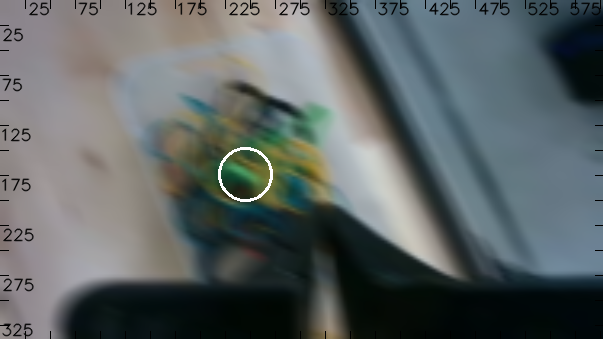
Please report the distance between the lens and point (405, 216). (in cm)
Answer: In camera coordinates, point (405, 216) has a depth of 33.2 cm.
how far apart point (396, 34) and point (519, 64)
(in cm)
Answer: Straight-line distance, point (396, 34) to point (519, 64): 93.4 cm.
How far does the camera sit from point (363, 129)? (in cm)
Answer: The image puts point (363, 129) at a depth of 33.6 cm.
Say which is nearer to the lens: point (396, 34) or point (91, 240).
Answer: Comparing point (396, 34) with point (91, 240), the nearer to the camera is point (91, 240).
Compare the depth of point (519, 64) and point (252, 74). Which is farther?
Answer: Out of point (519, 64) and point (252, 74), the one further from the camera is point (519, 64).
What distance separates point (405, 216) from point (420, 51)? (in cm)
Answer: A string stretched from point (405, 216) to point (420, 51) would measure 157.1 cm.
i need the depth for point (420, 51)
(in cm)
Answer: From the look of it, point (420, 51) is 164.3 cm from the camera.
